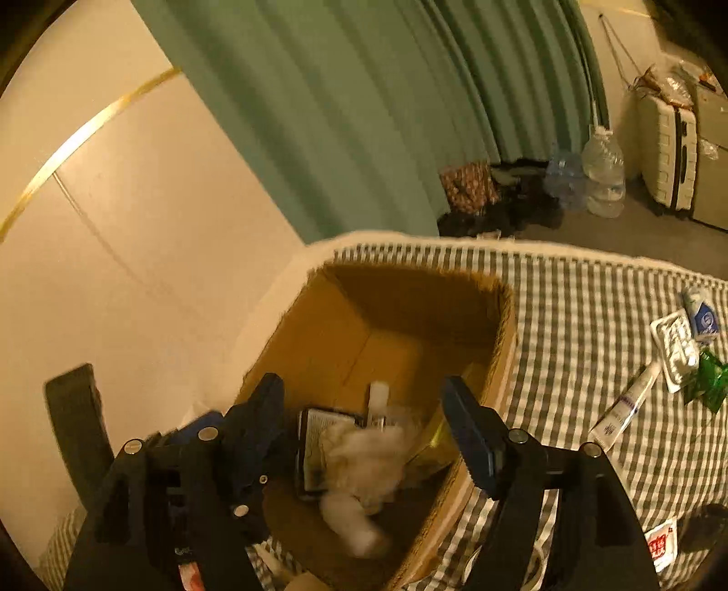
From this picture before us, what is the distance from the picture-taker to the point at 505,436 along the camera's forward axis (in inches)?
2.89

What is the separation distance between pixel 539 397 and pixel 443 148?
55.73 inches

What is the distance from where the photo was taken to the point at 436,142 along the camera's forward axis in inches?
48.43

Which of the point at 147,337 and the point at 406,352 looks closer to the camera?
the point at 406,352

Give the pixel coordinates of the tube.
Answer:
(626,409)

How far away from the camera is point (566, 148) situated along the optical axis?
1256 mm

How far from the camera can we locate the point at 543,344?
0.287 meters

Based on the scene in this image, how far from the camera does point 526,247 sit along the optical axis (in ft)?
1.217

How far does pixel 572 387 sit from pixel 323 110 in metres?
0.863

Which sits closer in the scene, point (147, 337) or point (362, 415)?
point (362, 415)

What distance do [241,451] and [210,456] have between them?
0.011m

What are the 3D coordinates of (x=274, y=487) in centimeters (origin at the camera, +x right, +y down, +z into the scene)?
(-10.4, 21.1, 26.3)

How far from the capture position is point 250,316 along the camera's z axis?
590mm

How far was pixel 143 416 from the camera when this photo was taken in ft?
1.347

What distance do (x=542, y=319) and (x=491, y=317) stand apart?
122mm

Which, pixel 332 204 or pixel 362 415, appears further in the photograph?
pixel 332 204

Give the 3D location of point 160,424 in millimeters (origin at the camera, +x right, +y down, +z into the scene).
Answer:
(-431, 253, 439)

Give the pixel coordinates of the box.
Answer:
(505, 328)

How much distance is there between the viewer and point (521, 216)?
46.78 inches
